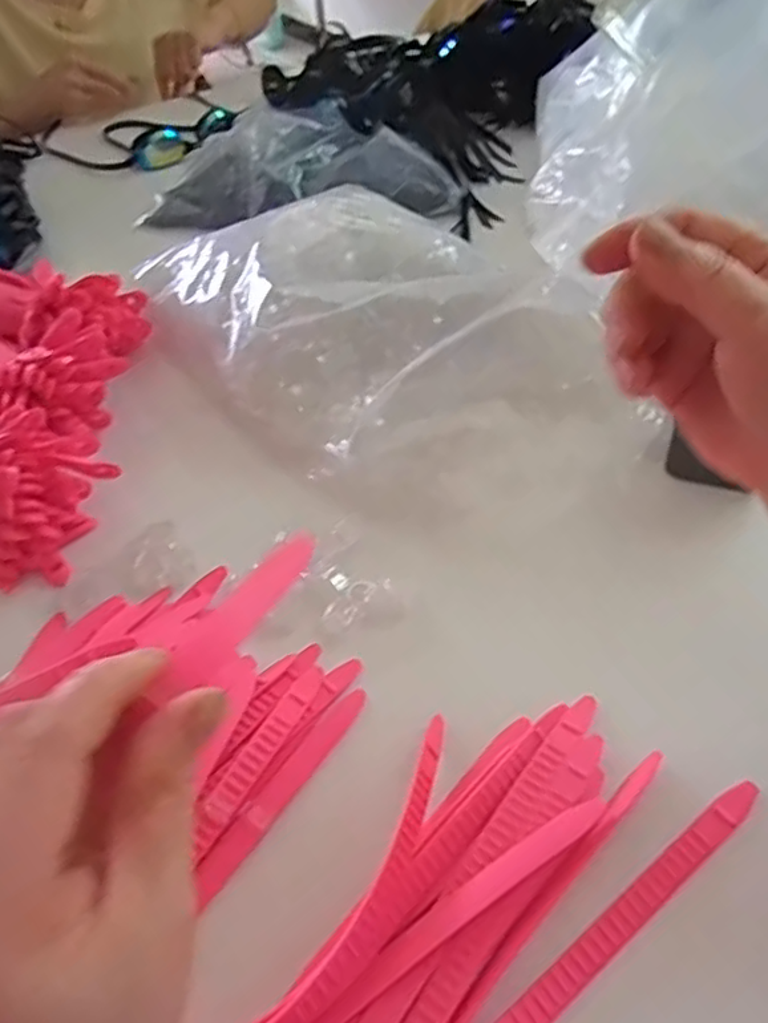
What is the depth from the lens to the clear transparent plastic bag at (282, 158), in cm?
76.1
